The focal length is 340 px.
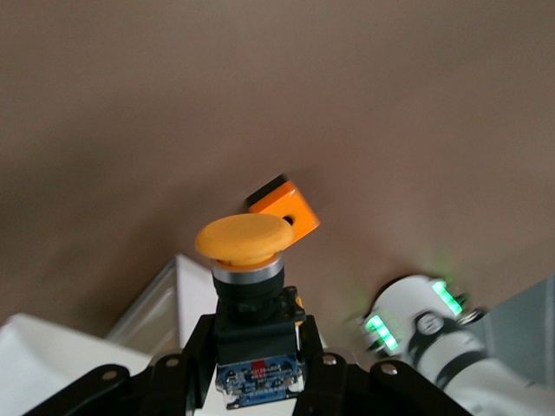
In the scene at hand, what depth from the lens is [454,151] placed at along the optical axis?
58.4 centimetres

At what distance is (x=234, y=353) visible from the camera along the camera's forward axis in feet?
0.434

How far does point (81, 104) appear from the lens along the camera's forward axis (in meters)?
0.411

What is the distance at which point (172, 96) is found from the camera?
43.3cm

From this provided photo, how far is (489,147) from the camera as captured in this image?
0.601m

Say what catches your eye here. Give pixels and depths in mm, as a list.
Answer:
- button (246, 260): 127 mm

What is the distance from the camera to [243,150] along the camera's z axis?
1.605 ft

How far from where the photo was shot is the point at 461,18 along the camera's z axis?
1.577 ft

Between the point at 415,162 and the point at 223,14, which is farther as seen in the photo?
the point at 415,162

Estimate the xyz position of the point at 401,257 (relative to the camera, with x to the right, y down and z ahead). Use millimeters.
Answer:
(245, 97, 671)

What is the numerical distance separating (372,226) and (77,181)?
47.8cm

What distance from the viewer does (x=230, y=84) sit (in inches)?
17.48

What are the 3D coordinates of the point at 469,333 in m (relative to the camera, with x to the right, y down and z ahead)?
(0.348, 0.227, 0.608)

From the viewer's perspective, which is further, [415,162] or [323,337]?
[323,337]

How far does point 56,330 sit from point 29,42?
31.5 centimetres

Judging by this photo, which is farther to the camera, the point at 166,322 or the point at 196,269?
the point at 196,269

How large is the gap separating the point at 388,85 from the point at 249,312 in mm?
467

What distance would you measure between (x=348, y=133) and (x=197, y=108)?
0.228 metres
